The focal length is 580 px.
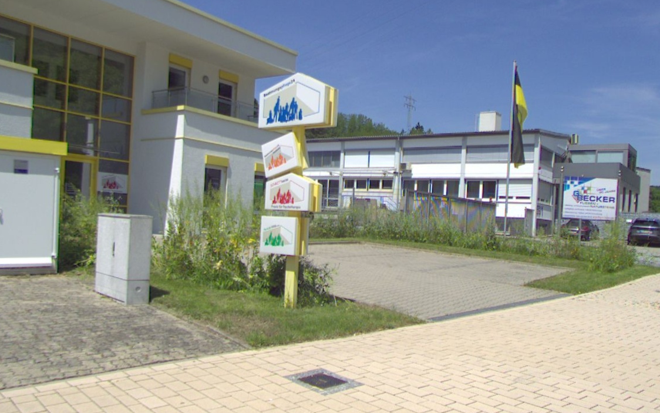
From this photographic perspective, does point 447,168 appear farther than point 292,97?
Yes

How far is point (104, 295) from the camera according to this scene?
7921 millimetres

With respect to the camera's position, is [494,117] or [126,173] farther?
[494,117]

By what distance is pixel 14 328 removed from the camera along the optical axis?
597cm

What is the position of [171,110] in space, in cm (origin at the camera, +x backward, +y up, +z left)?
(-1919, 303, 522)

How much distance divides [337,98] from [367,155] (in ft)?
125

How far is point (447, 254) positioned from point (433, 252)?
61 cm

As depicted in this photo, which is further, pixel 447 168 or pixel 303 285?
pixel 447 168

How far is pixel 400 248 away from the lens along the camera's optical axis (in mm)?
19893

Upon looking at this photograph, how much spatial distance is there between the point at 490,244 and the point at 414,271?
736 cm

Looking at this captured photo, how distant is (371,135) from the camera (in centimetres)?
4485

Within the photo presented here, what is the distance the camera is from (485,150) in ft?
132

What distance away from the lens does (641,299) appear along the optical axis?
36.2ft

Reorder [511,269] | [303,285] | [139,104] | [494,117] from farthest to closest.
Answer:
1. [494,117]
2. [139,104]
3. [511,269]
4. [303,285]

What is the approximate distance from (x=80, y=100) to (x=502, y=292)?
701 inches

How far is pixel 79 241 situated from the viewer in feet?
35.0

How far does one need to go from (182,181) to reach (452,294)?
11.3 m

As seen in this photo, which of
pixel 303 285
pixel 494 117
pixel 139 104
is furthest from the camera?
pixel 494 117

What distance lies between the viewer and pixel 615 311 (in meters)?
9.51

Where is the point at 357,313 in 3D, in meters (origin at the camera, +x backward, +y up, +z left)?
(-7.77, -1.37, -0.37)

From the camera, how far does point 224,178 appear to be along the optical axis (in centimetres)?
2060

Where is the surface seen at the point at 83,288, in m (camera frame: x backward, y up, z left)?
(-8.37, -1.15, 3.60)

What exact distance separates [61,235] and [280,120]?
17.2 ft
